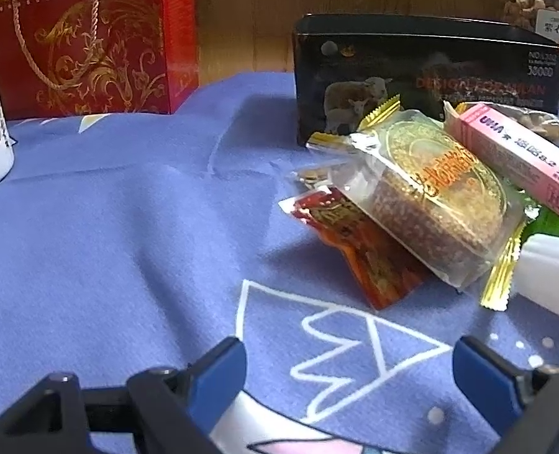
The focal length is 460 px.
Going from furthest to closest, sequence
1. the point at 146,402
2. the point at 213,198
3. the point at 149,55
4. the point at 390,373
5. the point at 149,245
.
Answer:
the point at 149,55
the point at 213,198
the point at 149,245
the point at 390,373
the point at 146,402

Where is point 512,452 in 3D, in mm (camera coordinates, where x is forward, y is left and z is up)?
(60, -36, -36)

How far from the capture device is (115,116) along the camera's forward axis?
398 millimetres

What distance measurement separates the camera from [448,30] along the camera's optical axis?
0.379 m

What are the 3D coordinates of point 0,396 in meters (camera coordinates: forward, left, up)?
(0.167, 0.125, -0.071)

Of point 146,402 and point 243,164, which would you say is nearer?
point 146,402

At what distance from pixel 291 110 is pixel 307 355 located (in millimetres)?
248

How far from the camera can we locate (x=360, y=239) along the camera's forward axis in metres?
0.210

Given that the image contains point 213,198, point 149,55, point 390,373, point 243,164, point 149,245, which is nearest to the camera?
point 390,373

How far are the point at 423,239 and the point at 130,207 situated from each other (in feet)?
0.573

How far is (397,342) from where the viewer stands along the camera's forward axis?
17.9 cm

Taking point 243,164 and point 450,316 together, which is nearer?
point 450,316

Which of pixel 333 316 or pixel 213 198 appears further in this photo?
pixel 213 198

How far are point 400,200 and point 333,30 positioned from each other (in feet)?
0.841

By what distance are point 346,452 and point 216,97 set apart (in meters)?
0.347

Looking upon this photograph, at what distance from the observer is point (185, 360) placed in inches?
7.12

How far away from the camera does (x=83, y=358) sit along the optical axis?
18.3 centimetres

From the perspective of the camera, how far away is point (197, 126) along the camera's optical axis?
0.363m

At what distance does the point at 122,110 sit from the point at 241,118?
0.440 feet

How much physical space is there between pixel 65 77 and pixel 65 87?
10mm

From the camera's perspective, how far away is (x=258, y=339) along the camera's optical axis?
0.188m

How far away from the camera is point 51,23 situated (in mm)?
369

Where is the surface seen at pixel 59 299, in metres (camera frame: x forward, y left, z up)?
(0.215, 0.113, -0.035)
